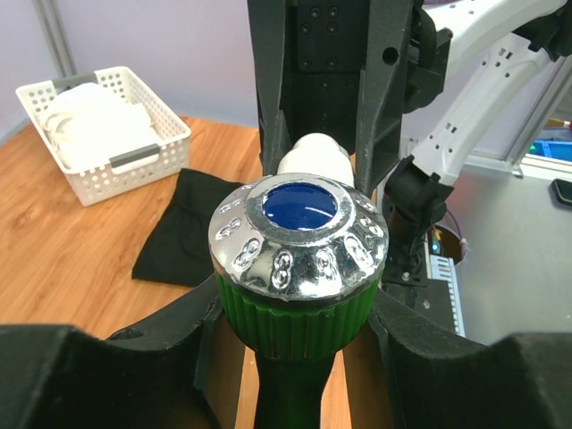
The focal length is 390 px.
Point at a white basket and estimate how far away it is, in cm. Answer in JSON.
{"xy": [139, 165], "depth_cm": 63.1}
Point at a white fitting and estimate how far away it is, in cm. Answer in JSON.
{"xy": [318, 158], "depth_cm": 16.0}
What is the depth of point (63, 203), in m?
0.63
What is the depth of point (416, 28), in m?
0.29
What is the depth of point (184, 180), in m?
0.65
